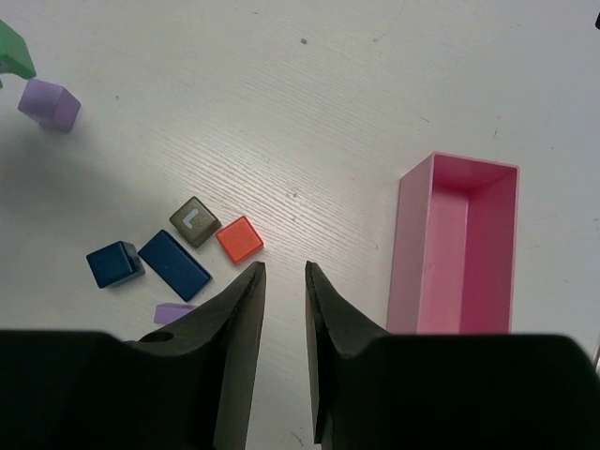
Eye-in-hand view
If the image were cropped to keep only x >= width / 2, would the small purple block at pixel (x=47, y=102) be cut out?
Yes.
If I pad the canvas so the blue cube at pixel (x=115, y=264) ends up centred, which side needs no padding, right or left?
Right.
In the camera view, is neither 'the gripper is right of the blue cube at pixel (x=115, y=264)' nor 'the blue cube at pixel (x=115, y=264) is left of the gripper' false?
Yes.
